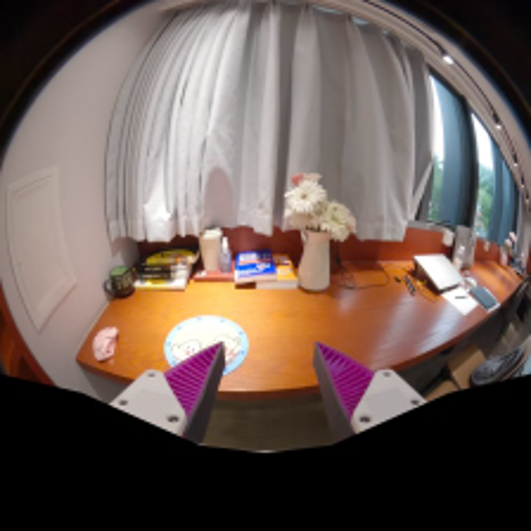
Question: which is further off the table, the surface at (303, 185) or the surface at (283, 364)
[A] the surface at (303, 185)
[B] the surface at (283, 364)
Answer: A

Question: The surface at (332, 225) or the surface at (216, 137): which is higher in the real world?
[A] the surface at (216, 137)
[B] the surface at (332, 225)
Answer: A

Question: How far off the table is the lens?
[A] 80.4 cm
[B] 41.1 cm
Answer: B

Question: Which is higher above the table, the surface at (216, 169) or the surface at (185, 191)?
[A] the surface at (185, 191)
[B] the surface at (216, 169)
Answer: B

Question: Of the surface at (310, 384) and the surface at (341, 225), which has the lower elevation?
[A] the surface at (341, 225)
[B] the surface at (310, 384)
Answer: B

